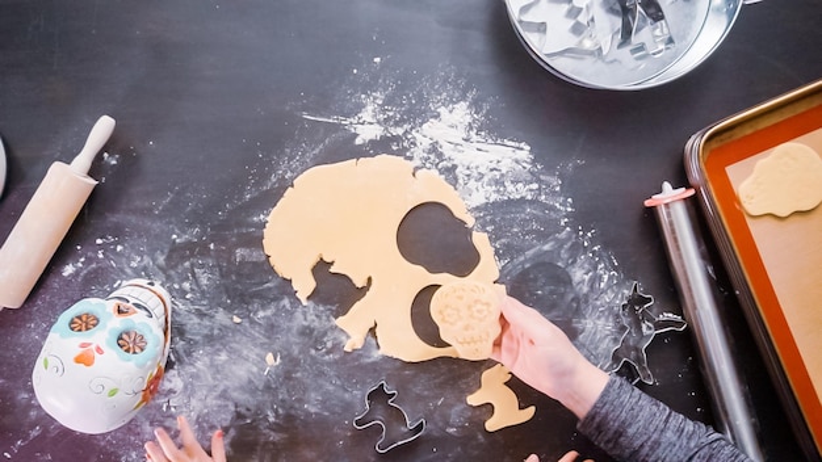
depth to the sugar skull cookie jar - 1.2 m
